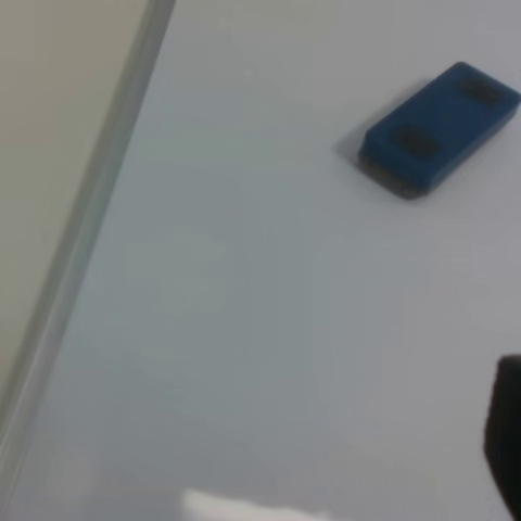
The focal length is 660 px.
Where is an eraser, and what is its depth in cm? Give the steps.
Position in the image: (440, 127)
Edges: (376, 181), (491, 77)
Size in pixels = sqrt((491 - 376)**2 + (181 - 77)**2) = 155 px
Actual size ~ 10.6 cm
Depth = focal length * actual size / size in pixels = 660 * 10.6 / 155 = 45.1 cm
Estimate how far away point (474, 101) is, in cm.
45.1
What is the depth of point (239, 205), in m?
0.46
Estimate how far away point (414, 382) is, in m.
0.39
